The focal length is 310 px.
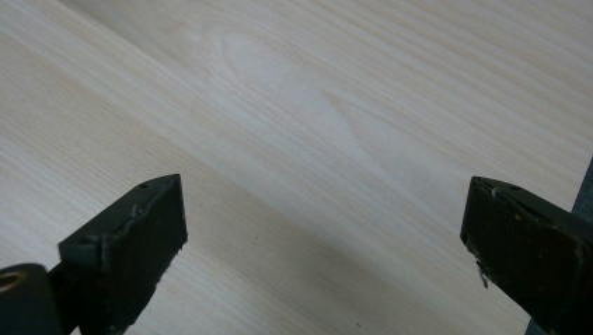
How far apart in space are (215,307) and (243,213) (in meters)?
0.045

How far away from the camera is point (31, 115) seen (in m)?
0.160

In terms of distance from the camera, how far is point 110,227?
0.063 metres

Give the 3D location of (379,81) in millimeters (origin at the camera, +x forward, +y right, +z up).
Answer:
(176, 48, 49)

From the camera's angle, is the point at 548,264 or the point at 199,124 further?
the point at 199,124

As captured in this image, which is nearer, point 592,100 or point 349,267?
point 349,267

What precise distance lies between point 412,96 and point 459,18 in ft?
0.213

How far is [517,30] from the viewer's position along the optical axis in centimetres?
19.0

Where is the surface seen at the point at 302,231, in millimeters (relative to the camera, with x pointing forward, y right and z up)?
(153, 3, -32)

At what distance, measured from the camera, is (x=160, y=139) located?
0.527 ft

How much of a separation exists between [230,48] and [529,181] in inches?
7.20

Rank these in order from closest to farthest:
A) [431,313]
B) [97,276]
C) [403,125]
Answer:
[97,276], [431,313], [403,125]

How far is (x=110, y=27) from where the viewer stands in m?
0.176

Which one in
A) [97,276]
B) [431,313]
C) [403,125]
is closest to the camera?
[97,276]

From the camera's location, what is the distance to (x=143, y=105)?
16.5cm

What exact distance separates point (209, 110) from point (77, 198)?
0.259 ft

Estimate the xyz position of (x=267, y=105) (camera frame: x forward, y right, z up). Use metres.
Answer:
(0.169, -0.016, 0.034)

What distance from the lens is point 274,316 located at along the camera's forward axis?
0.467 ft

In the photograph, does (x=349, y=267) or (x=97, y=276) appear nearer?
(x=97, y=276)

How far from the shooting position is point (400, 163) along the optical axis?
16.4 cm

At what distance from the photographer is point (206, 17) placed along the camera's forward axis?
0.181 m

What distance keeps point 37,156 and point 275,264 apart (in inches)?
5.25

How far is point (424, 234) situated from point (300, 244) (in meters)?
0.063
